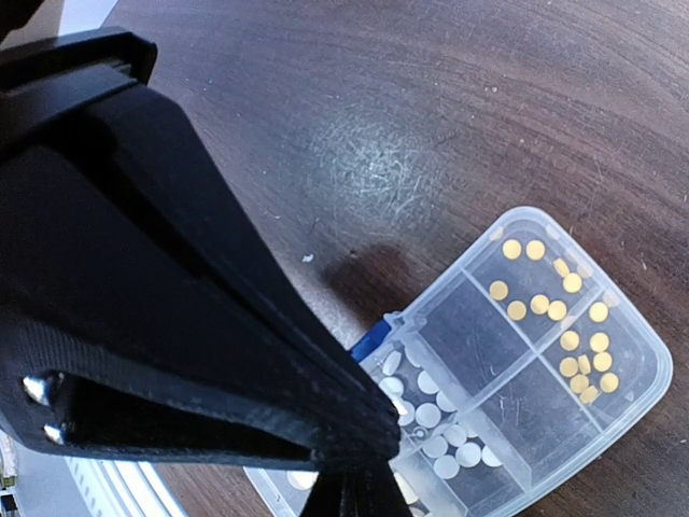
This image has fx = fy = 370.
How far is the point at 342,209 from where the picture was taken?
Approx. 13.4 centimetres.

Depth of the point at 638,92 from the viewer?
Approx. 9.0 centimetres.

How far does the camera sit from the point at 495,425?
Approx. 9.6 centimetres.

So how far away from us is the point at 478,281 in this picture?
Approx. 10.6 centimetres.

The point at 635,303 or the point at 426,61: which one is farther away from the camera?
The point at 426,61.

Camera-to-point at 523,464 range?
Approx. 9.0 centimetres.

